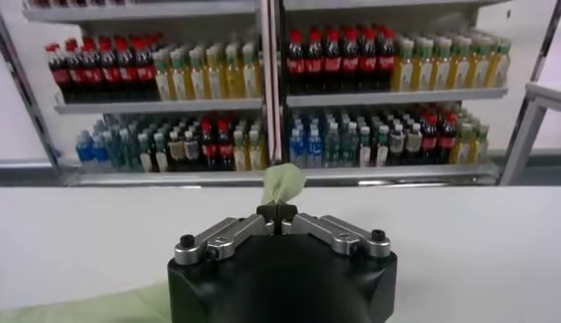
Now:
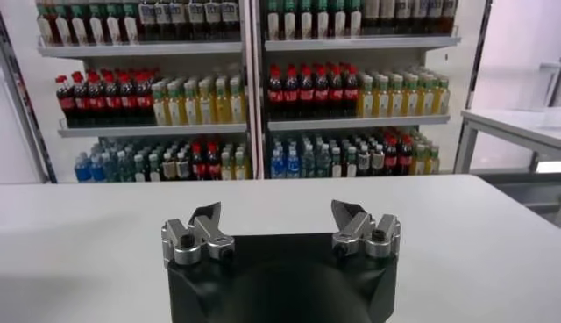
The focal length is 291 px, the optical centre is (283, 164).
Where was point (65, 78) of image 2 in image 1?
[57, 46]
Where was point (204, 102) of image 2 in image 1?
[213, 73]
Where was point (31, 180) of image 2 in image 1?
[42, 156]
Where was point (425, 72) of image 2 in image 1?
[479, 34]
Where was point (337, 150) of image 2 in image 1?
[367, 130]
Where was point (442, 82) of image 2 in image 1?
[501, 46]
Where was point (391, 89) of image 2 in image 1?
[435, 57]
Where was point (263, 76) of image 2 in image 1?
[281, 42]
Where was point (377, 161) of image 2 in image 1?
[413, 142]
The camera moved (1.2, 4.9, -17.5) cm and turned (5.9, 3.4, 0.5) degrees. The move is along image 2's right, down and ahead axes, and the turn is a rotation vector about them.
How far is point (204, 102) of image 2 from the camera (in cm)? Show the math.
Match in image 1: (213, 73)
Lens distortion: small
Corrected for the turn = (213, 73) rotated by (-5.9, -3.4, -0.5) degrees = (196, 104)
Shift in x = 196 - 204 = -8 px, too small to triangulate
Depth ≈ 136.1 cm
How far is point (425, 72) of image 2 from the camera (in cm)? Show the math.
Match in image 1: (479, 34)
Lens distortion: small
Corrected for the turn = (479, 34) rotated by (-5.9, -3.4, -0.5) degrees = (447, 71)
Shift in x = 447 - 425 = 22 px
Pixels from centre = 447 - 283 = 164 px
Depth = (focal length · move right - pixels from centre · move ahead) / shift = (291 · 1.2 - 164 · (-17.5)) / 22 = (349.2 - (-2870)) / 22 = 3219.2 / 22 = 146.3 cm
